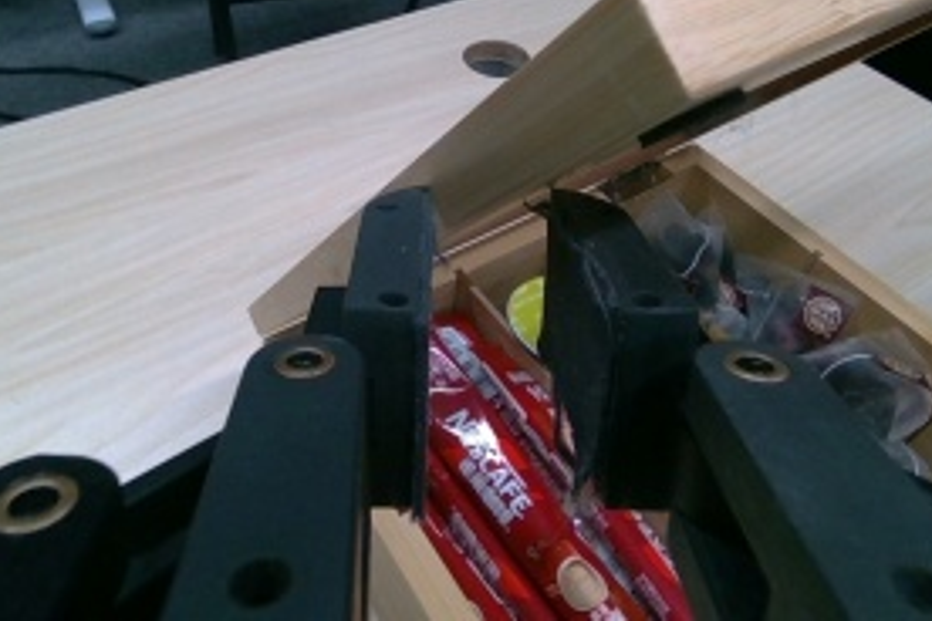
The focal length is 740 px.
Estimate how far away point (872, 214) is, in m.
0.44
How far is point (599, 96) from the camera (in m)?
0.09
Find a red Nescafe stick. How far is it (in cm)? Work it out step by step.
Location: (491, 464)
Edge pixels: (491, 515), (542, 477)
Apparent size = sqrt((542 - 491)**2 + (515 - 477)**2) = 64 px
Physical size ~ 1.9 cm
Depth = focal length * physical size / apparent size = 740 * 1.9 / 64 = 22.0 cm
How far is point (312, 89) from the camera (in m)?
0.50
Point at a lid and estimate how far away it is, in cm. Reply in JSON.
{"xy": [754, 15], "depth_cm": 8.2}
